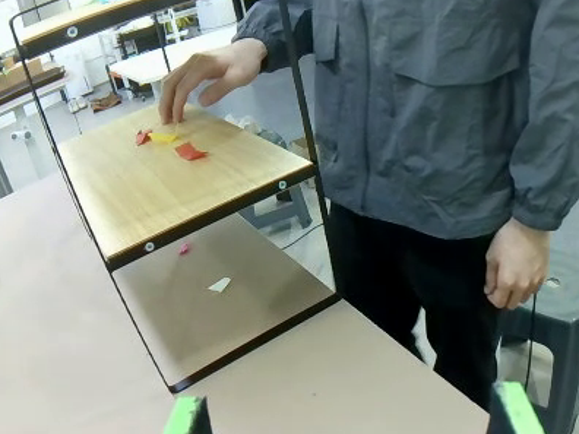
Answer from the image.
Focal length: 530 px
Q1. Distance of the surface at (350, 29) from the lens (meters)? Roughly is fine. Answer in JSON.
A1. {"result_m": 0.62}

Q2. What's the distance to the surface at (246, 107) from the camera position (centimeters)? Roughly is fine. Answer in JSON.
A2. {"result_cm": 388}

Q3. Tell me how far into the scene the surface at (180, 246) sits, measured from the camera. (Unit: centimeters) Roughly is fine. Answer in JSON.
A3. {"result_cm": 73}

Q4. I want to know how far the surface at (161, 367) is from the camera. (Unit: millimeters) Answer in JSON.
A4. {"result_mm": 522}

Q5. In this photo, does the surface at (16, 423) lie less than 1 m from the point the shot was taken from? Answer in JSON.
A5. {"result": true}

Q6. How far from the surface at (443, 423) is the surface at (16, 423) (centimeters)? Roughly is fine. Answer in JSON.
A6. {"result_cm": 43}

